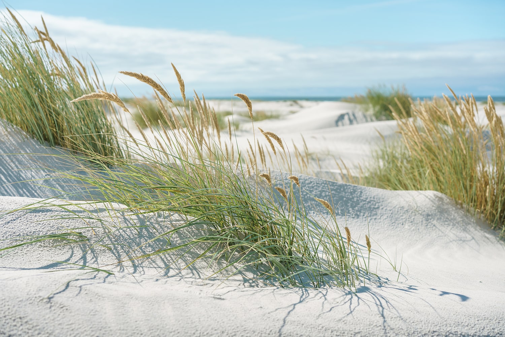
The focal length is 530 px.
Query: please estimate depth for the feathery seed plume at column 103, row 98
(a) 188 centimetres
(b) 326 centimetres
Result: (a)
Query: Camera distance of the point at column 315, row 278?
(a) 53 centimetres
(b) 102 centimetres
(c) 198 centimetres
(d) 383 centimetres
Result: (c)
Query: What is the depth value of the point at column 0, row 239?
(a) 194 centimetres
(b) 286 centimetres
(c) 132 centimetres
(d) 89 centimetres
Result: (a)
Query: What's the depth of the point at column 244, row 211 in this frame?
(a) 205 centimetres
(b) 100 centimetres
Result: (a)
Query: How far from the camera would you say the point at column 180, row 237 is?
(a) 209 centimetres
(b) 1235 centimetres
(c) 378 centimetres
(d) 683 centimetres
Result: (a)
